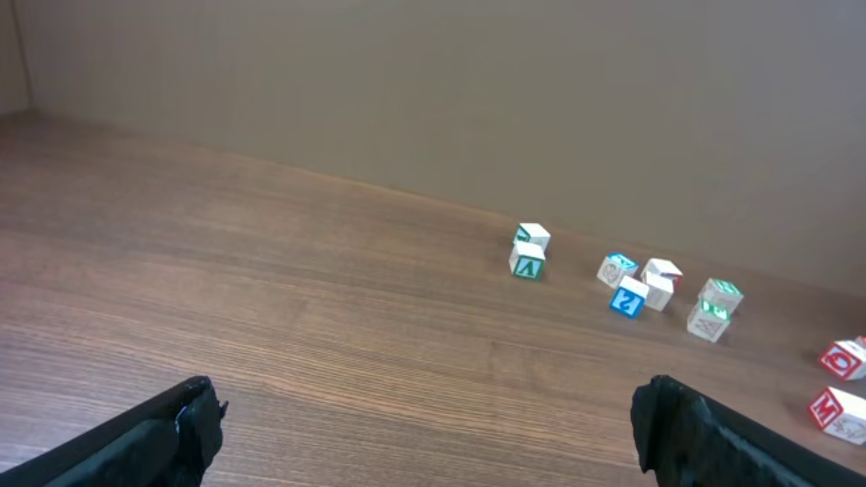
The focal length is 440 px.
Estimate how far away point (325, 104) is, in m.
0.58
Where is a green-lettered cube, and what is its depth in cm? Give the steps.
Location: (708, 322)
Edge pixels: (701, 335), (717, 304)
Apparent span = sqrt((717 - 701)^2 + (335 - 304)^2) = 35 px
Real span ≈ 3.9 cm
Depth = focal length * real span / apparent span = 440 * 3.9 / 35 = 49.0 cm
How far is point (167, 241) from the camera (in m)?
0.41
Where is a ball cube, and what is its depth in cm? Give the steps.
Location: (528, 254)
Edge pixels: (523, 277), (530, 244)
Apparent span = sqrt((530 - 523)^2 + (277 - 244)^2) = 34 px
Real span ≈ 3.8 cm
Depth = focal length * real span / apparent span = 440 * 3.8 / 34 = 49.2 cm
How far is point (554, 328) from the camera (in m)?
0.43
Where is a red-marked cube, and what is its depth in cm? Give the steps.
Location: (843, 357)
Edge pixels: (842, 341), (842, 378)
Apparent span = 378 - 341 = 37 px
Real span ≈ 3.9 cm
Depth = focal length * real span / apparent span = 440 * 3.9 / 37 = 46.4 cm
